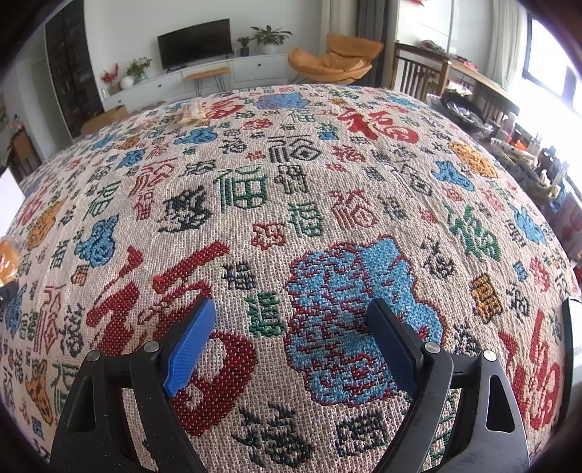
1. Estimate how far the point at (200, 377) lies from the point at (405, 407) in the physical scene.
10 centimetres
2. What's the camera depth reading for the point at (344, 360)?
10 centimetres
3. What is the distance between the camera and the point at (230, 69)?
187 centimetres
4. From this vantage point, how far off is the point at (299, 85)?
40 centimetres
